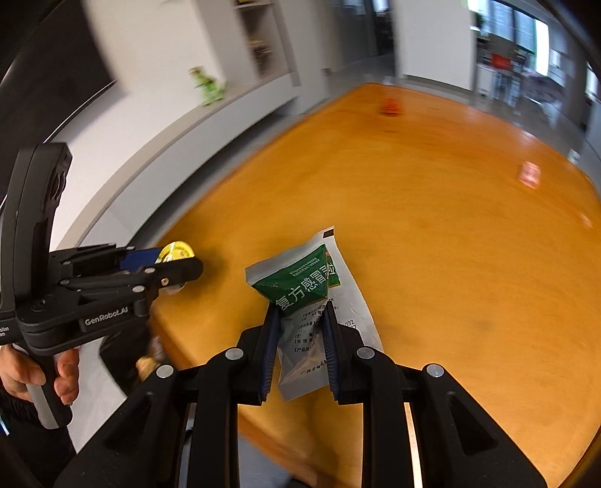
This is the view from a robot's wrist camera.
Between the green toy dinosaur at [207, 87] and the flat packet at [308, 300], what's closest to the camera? the flat packet
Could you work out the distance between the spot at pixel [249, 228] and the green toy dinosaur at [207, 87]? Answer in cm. around 110.7 cm
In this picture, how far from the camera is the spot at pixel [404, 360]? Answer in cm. around 15.1 cm
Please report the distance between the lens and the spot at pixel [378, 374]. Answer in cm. around 6.4 cm
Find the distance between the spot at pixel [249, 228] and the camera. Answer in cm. around 25.8 cm
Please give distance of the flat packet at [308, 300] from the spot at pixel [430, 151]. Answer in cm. around 31.4 cm
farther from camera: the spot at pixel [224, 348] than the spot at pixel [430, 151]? no
